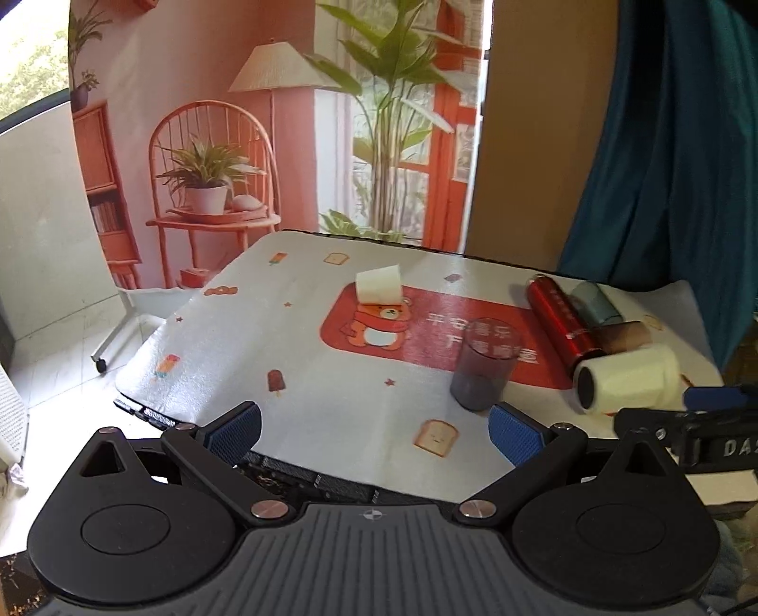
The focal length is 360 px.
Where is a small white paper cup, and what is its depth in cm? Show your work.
Location: (379, 284)
Endpoints: (356, 289), (401, 284)
Size in pixels = √((401 − 356)² + (289 − 284)²) = 45 px
Physical size ≈ 6.9 cm
Depth = focal length × physical size ÷ size in pixels = 360 × 6.9 ÷ 45 = 55.2 cm
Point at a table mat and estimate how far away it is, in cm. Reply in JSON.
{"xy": [331, 379], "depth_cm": 43.1}
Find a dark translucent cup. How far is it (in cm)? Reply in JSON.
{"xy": [483, 367], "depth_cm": 35.8}
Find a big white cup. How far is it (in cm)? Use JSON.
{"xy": [630, 376], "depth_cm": 34.6}
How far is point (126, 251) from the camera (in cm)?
99.6
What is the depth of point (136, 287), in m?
1.092
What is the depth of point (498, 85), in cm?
63.2
